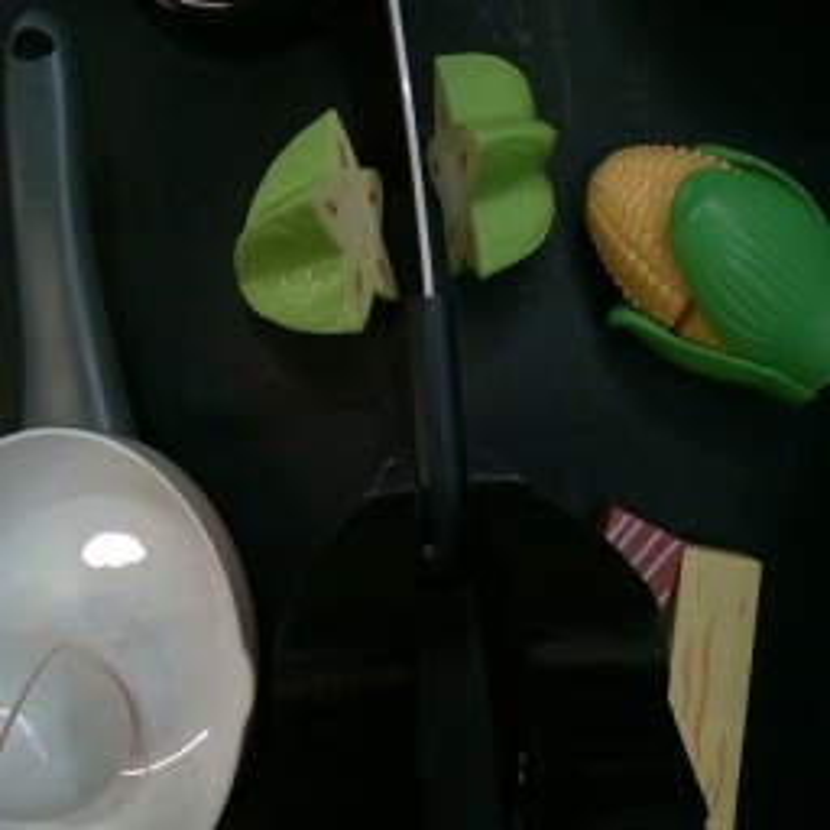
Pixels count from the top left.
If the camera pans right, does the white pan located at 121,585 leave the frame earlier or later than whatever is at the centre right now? Earlier
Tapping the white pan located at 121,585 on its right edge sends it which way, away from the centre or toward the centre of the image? Away from the centre
